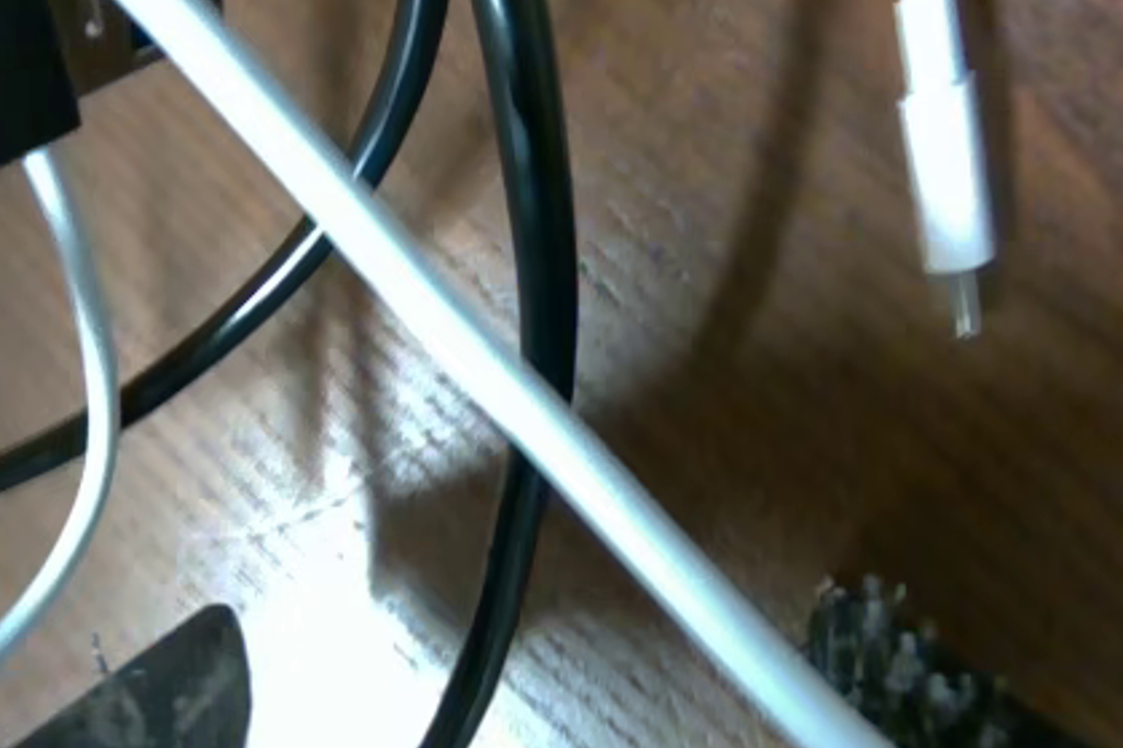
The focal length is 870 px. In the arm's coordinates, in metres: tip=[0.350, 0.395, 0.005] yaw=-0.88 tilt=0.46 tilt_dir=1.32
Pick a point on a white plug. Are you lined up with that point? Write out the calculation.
White plug: at (939, 108)
Spot straight below the gripper: (534, 661)
Gap right in the picture ≈ 0.042 m
Gap up in the picture ≈ 0.061 m
Picture right, in the arm's axes = (cos(yaw), sin(yaw)) = (cos(-0.88), sin(-0.88)) = (0.637, -0.771)
Picture up, in the arm's axes = (-sin(yaw), cos(yaw)) = (0.771, 0.637)
Move = gap right × picture right + gap up × picture up = 0.042 × (0.637, -0.771) + 0.061 × (0.771, 0.637) = (0.074, 0.006) m
New position = tip + move = (0.350, 0.395) + (0.074, 0.006) = (0.424, 0.401) m
Length of the move = √(0.074² + 0.006²) = 0.074 m
Lined up (within 0.02 m)? 0.074 ≥ 0.02, so no
